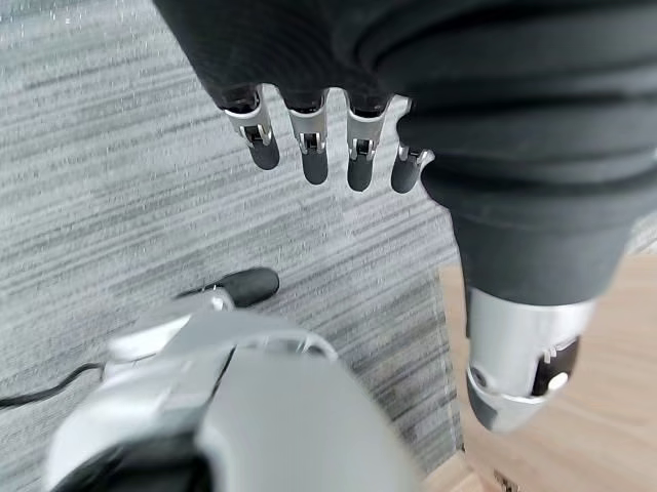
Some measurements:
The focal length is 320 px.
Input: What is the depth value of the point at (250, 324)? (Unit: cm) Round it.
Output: About 23 cm from the camera.
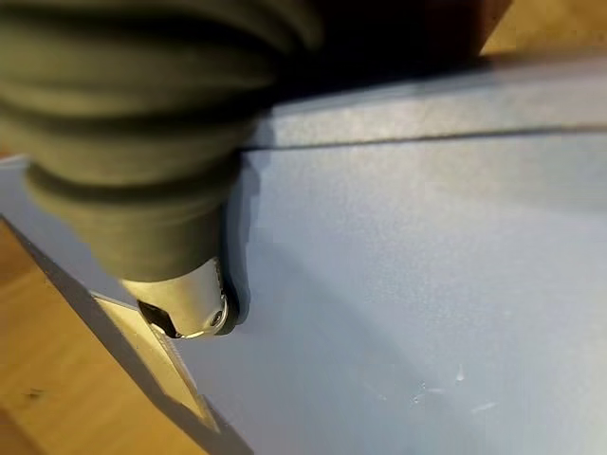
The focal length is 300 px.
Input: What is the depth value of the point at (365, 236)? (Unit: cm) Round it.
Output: About 8 cm from the camera.
